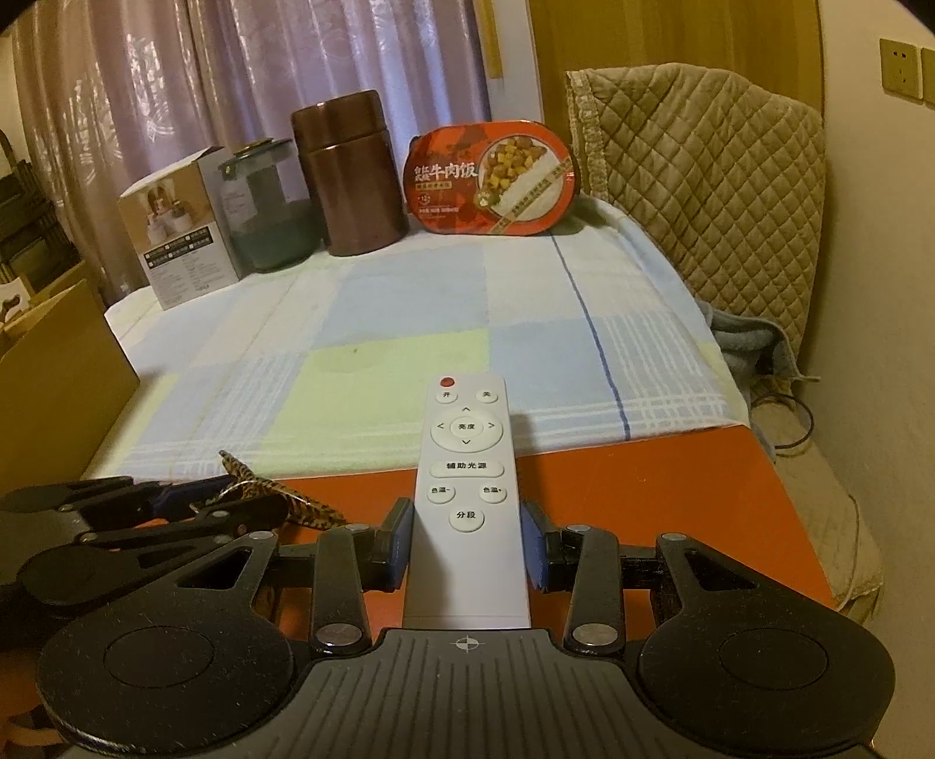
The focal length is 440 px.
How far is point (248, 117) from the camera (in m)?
1.045
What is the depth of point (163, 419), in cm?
30.8
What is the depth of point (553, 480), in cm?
21.4
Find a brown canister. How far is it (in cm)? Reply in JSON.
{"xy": [342, 138], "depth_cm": 40.6}
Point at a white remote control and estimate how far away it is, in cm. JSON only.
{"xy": [466, 581], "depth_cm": 11.6}
